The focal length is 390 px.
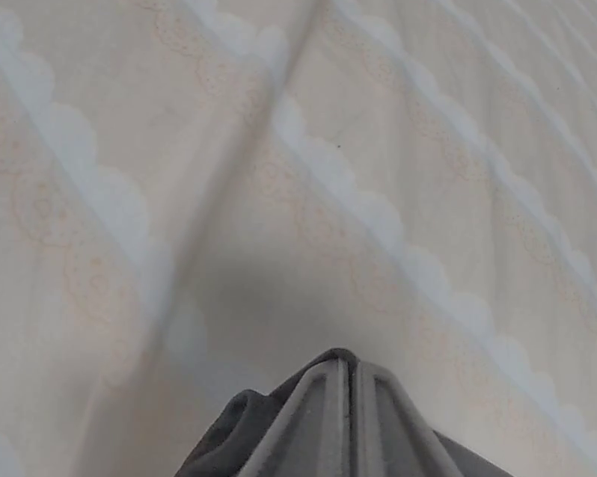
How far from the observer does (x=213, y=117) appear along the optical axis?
133 mm

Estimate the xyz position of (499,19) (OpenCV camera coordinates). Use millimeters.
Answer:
(138, -149, 219)

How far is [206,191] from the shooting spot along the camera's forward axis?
0.414 ft

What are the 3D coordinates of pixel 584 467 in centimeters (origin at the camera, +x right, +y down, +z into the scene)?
(13.6, 12.2, 15.2)

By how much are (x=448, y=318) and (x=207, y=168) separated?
0.348 feet

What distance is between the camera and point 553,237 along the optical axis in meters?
0.18

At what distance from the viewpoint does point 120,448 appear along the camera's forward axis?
0.334ft

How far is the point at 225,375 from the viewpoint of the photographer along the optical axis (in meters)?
0.12

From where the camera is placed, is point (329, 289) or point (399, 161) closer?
point (329, 289)

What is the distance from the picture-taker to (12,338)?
0.10 metres

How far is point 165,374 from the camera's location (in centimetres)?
11.1

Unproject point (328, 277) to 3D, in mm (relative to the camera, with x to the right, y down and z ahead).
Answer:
(10, 13, 134)

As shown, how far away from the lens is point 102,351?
0.11m

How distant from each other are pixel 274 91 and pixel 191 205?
5.6cm

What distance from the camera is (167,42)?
13.5cm

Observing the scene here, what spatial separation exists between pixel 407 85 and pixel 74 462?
191mm

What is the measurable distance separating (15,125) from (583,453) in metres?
0.28

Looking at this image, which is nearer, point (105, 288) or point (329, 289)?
point (105, 288)

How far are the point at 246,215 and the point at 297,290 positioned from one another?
0.097ft

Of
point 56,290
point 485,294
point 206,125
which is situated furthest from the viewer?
point 485,294

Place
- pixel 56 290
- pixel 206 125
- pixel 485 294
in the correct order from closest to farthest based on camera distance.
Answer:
pixel 56 290, pixel 206 125, pixel 485 294

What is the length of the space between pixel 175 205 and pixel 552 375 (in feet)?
0.58

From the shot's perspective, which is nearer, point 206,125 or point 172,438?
point 172,438
